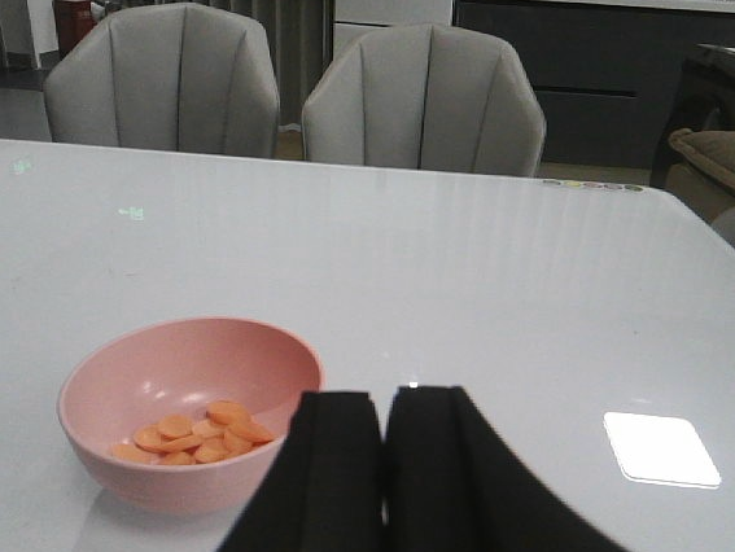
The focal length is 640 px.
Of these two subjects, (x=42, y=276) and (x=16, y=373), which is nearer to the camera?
(x=16, y=373)

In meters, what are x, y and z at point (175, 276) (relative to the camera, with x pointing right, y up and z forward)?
(-0.173, 0.000, 0.578)

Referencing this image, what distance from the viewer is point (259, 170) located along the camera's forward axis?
87.0 centimetres

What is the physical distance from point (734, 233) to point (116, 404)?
2.238 feet

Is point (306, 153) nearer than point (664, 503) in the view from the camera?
No

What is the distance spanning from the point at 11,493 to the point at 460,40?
1.186 metres

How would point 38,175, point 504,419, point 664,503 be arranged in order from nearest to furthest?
point 664,503, point 504,419, point 38,175

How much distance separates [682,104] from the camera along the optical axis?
1.989 metres

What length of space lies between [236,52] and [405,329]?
3.258 ft

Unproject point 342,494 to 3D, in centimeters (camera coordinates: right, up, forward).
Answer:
(-0.3, -2.9, 8.7)

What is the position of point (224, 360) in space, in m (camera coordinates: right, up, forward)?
(-0.090, -0.054, 0.406)

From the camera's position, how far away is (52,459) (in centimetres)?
36.8

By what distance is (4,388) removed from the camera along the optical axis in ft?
1.392

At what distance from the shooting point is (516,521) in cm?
7.7

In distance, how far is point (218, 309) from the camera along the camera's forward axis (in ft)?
1.740

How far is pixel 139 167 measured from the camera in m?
0.857

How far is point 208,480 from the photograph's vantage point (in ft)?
0.949

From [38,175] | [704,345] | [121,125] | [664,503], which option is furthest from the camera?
[121,125]

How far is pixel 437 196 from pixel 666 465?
0.483 m

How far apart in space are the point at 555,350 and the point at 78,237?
1.537ft

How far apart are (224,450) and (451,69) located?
1.098 metres

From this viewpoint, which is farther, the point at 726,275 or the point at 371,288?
the point at 726,275

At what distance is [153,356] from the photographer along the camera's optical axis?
0.390 metres
